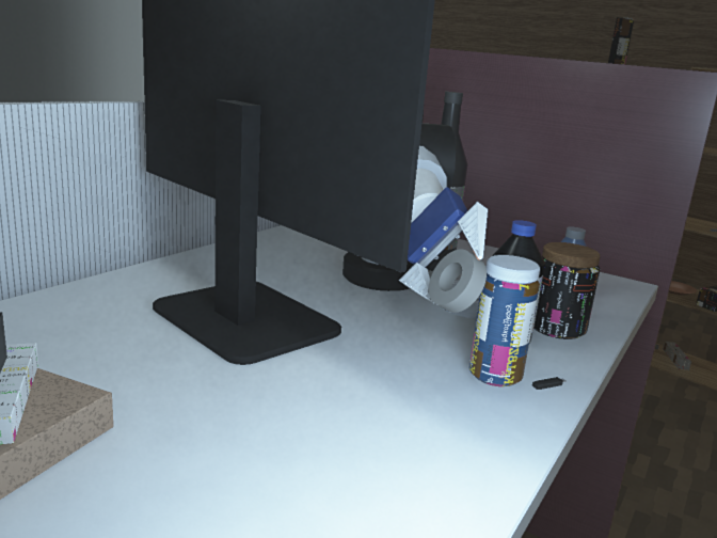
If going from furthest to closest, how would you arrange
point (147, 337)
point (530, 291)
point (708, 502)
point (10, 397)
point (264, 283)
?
point (708, 502) > point (264, 283) > point (147, 337) > point (530, 291) > point (10, 397)

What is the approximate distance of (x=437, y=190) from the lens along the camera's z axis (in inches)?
28.75

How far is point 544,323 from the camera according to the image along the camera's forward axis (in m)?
0.867

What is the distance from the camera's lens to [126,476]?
21.04 inches

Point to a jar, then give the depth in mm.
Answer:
(505, 320), 693 mm

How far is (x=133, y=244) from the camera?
3.420 feet

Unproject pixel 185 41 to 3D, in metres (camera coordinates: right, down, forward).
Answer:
(-0.224, -0.296, 0.838)

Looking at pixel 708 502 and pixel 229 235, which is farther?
pixel 708 502

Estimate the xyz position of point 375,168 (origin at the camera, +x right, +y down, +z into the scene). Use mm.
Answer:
(17, -99, 622)

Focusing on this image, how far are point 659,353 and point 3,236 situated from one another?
2.476 m

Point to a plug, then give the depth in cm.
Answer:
(548, 383), 72.7 cm

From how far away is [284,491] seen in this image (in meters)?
0.529

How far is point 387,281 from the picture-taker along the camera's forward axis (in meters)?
0.986

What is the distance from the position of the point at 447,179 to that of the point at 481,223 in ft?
0.570

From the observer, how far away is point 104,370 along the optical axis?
69.7cm

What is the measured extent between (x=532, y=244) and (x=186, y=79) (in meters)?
0.504

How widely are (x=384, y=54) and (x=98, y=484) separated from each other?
44.3cm

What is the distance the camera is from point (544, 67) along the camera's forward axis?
127.3 centimetres

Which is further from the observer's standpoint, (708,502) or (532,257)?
(708,502)

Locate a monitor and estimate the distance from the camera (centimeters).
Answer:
[285,144], 72.0 centimeters
